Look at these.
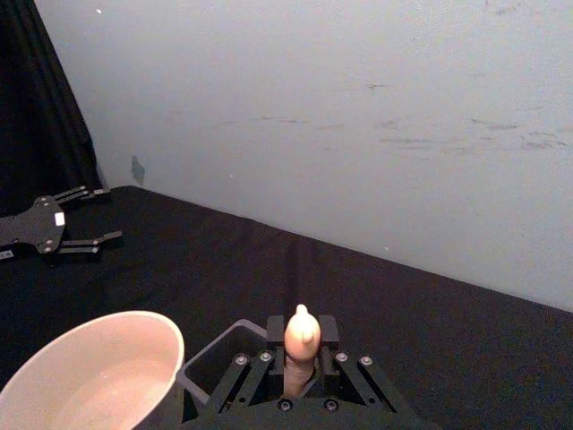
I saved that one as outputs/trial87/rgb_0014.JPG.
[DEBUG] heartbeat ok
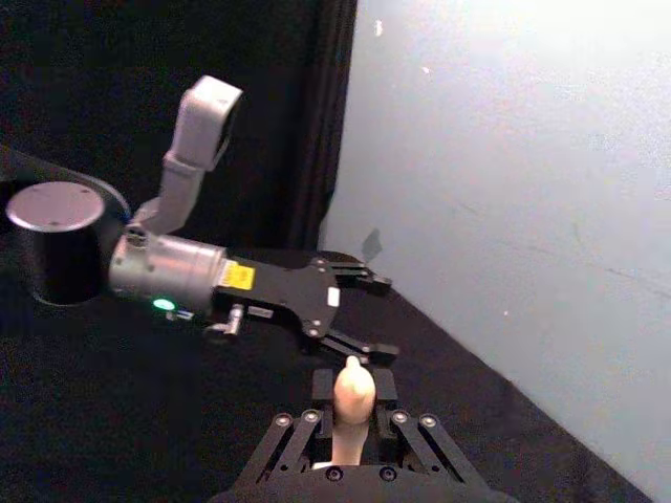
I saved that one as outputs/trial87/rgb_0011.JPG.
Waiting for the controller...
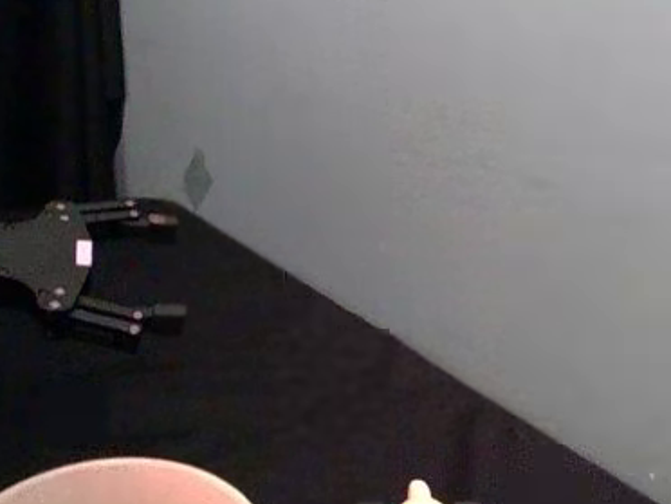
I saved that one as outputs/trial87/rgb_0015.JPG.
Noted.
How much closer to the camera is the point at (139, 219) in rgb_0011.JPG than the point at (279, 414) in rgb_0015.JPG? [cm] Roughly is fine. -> 23
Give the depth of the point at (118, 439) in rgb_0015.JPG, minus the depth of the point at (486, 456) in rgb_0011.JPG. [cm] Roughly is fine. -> 9
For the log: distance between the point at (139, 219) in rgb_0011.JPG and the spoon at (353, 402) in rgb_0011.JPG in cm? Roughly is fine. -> 21
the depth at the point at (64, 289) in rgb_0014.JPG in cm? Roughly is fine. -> 49
